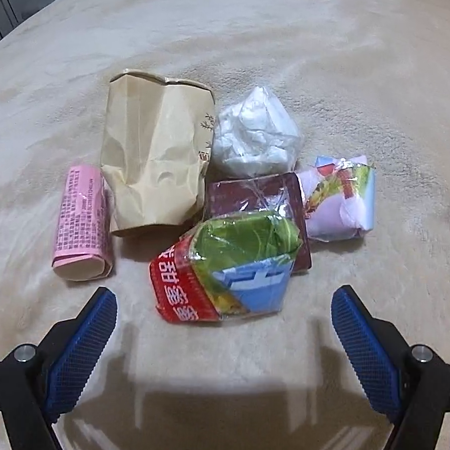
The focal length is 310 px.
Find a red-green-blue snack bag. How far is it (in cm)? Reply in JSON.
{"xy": [230, 274], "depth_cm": 12.5}
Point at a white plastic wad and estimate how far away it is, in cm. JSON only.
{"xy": [257, 139], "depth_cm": 16.2}
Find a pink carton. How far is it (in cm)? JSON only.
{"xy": [81, 223], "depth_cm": 14.9}
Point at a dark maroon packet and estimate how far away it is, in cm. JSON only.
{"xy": [251, 191], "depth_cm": 16.2}
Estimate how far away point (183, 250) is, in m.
0.125
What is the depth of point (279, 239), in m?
0.125
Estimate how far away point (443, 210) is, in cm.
15.9
